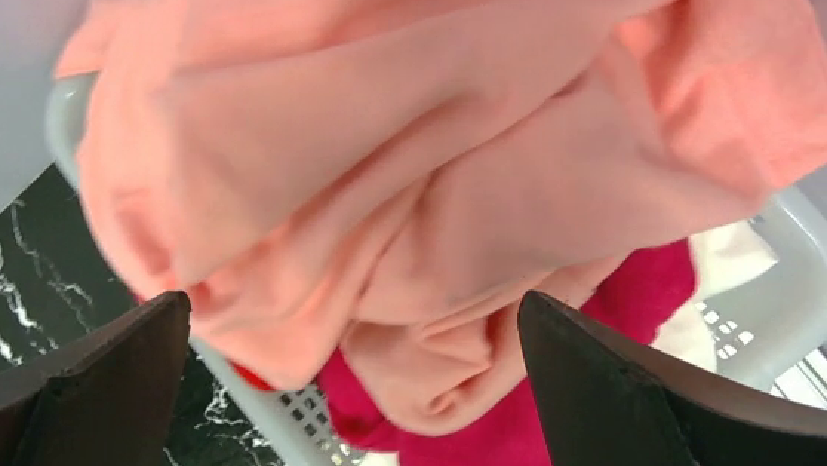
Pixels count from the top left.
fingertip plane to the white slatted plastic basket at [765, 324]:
4.1 cm.
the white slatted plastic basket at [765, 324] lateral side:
Right.
